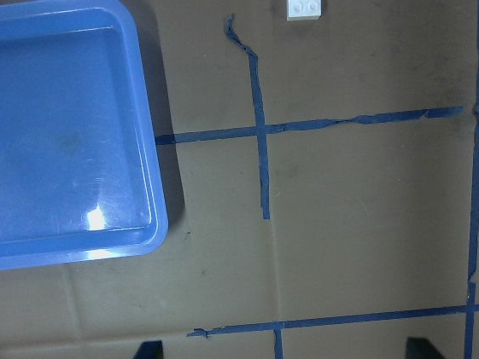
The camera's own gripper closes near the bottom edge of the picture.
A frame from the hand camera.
Query: How should I move, left or right, to get my gripper in line with the shallow blue plastic tray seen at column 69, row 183?
Result: Left
Query: How far does the arm still need to advance before the fingertips are even with the shallow blue plastic tray? (in cm)
Result: 29.2 cm
